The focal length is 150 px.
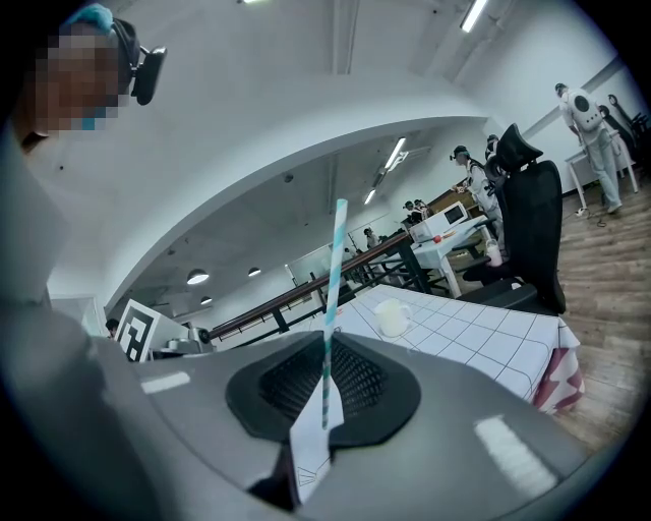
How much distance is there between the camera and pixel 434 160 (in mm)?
3493

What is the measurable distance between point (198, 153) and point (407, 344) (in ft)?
8.090

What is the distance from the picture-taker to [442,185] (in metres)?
3.704

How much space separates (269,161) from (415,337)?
5.460 feet

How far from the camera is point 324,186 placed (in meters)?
4.594

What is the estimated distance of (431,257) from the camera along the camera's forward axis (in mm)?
1232

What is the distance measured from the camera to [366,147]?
3.475m

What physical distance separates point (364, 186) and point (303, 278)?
4.264m

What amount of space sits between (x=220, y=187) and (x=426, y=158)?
209.12 inches

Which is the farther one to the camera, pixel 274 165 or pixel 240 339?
pixel 240 339

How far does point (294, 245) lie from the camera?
5626mm

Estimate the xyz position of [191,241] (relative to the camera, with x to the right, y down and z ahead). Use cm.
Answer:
(-367.1, -43.3, 335.1)

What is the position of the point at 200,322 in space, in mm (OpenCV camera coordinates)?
(-5436, 2758, 5214)

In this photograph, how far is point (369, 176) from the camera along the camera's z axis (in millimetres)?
5108

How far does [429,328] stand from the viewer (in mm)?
350

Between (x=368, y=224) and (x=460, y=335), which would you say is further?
(x=368, y=224)

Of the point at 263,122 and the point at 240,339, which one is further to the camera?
the point at 240,339

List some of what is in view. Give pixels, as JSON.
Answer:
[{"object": "straw", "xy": [335, 276]}]
